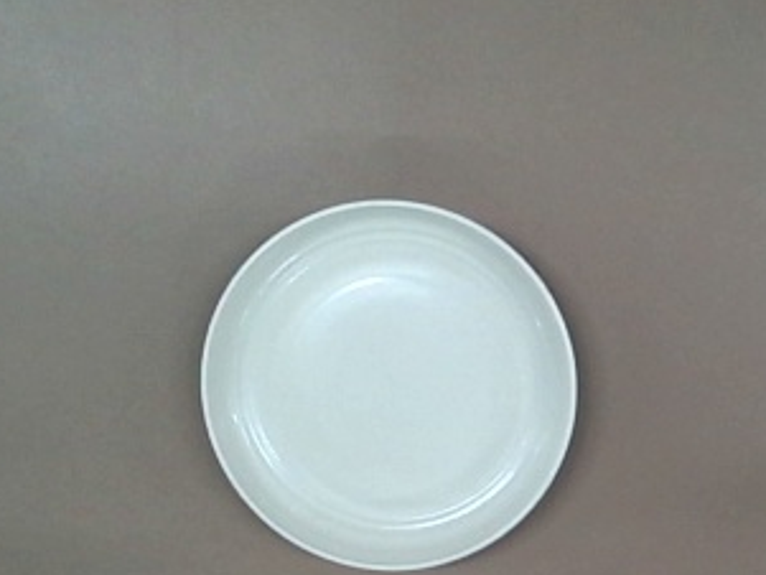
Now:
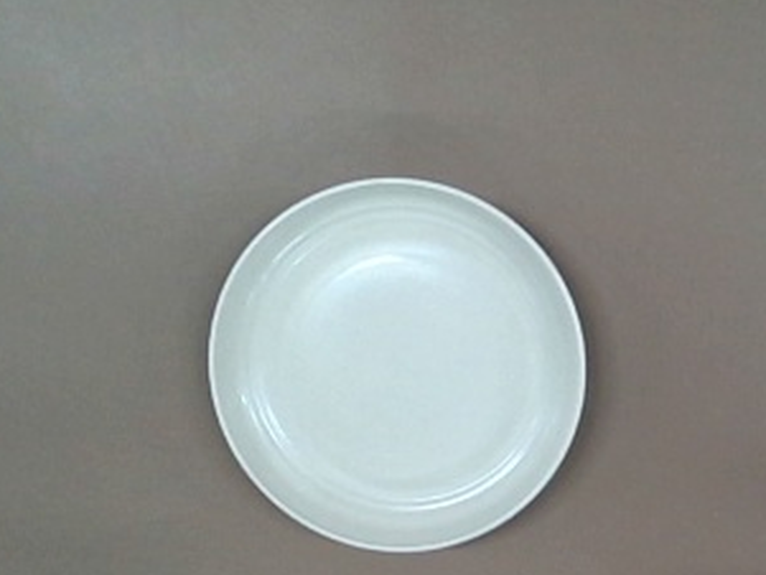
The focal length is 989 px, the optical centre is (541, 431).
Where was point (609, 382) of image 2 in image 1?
[598, 404]
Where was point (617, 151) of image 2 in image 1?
[609, 178]
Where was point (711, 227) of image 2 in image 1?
[700, 254]
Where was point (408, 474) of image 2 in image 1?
[398, 493]
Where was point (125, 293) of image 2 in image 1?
[117, 310]
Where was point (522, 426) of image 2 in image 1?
[513, 446]
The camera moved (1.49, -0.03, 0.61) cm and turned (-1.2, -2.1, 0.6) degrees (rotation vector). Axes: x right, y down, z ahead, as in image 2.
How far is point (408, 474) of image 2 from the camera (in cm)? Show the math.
Same point in image 1: (398, 493)
Lens distortion: small
Corrected for the turn = (398, 493) rotated by (1.2, 2.1, -0.6) degrees = (436, 473)
Shift in x = 436 - 408 = 28 px
Pixels from centre = 436 - 541 = -105 px
Depth = (focal length * move right - pixels from centre * move ahead) / shift = (989 * 1.49 - (-105) * 0.61) / 28 = (1473.61 - (-64.05)) / 28 = 1537.66 / 28 = 54.9 cm
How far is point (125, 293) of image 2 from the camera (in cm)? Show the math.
Same point in image 1: (117, 310)
Lens distortion: small
Corrected for the turn = (117, 310) rotated by (1.2, 2.1, -0.6) degrees = (157, 295)
Shift in x = 157 - 125 = 32 px
Pixels from centre = 157 - 541 = -384 px
Depth = (focal length * move right - pixels from centre * move ahead) / shift = (989 * 1.49 - (-384) * 0.61) / 32 = (1473.61 - (-234.24)) / 32 = 1707.85 / 32 = 53.4 cm
